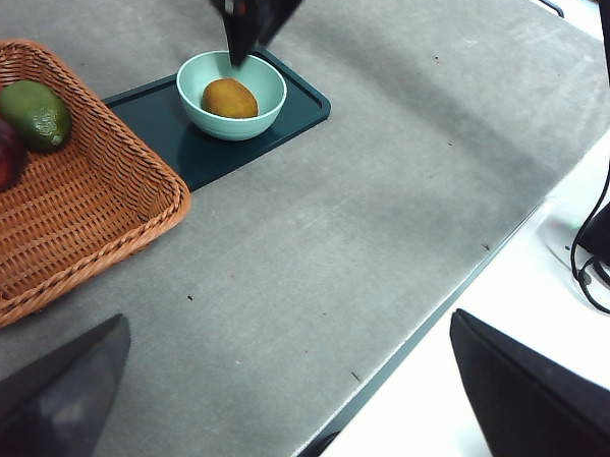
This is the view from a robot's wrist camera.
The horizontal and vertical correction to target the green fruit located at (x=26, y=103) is two hundred forty-eight millimetres left and fifteen millimetres up.
